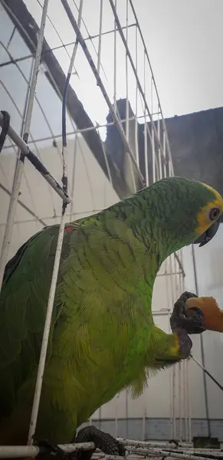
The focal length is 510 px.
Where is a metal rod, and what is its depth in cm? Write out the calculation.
Pixel: (47, 332)
Endpoints: (31, 442), (63, 212)
Span in the image = sqrt((63 - 31)^2 + (442 - 212)^2) = 232 px
Physical span: about 18.0 cm
Depth = focal length * physical span / span in the image = 510 * 18.0 / 232 = 39.6 cm
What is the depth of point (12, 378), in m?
0.481
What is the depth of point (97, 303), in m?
0.514
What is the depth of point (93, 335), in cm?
50.1
